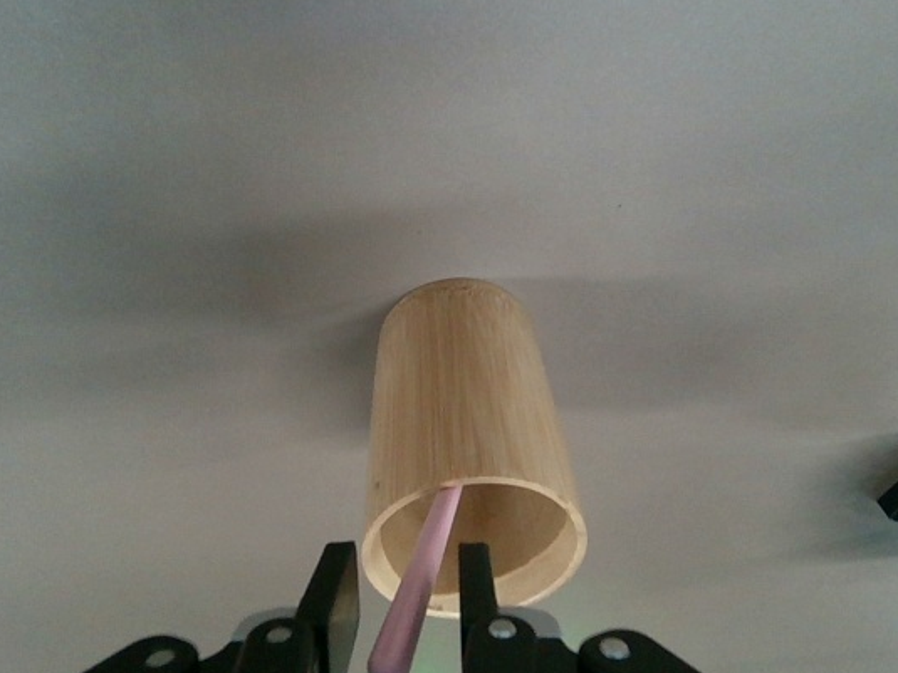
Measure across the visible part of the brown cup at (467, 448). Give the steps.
Actual span ≈ 7.5 cm
Endpoints: (370, 448), (566, 448)
Apparent span = 566 − 370 = 196 px
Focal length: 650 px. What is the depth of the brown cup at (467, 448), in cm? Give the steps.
Depth = focal length × actual span ÷ apparent span = 650 × 7.5 ÷ 196 = 24.9 cm
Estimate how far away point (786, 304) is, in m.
0.32
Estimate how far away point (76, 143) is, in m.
0.26
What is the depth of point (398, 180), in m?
0.28
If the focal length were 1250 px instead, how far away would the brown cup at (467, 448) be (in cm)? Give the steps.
Depth = focal length × actual span ÷ apparent span = 1250 × 7.5 ÷ 196 = 47.8 cm
